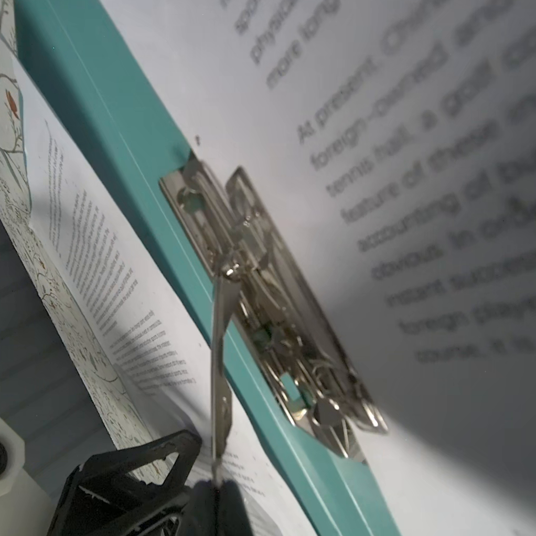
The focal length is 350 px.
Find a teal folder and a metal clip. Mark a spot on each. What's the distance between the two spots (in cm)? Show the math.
Teal folder: at (76, 59), depth ≈ 11.8 cm
Metal clip: at (241, 248), depth ≈ 9.6 cm
Difference across the image ≈ 8.2 cm
Depth difference = 11.8 − 9.6 = 2.2 cm
Distance = √(difference across the image² + depth difference²) = √(8.2² + 2.2²) = 8.5 cm
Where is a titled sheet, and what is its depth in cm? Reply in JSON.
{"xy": [147, 331], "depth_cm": 20.4}
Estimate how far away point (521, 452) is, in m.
0.06
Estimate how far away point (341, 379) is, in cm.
9.0
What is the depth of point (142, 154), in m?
0.11
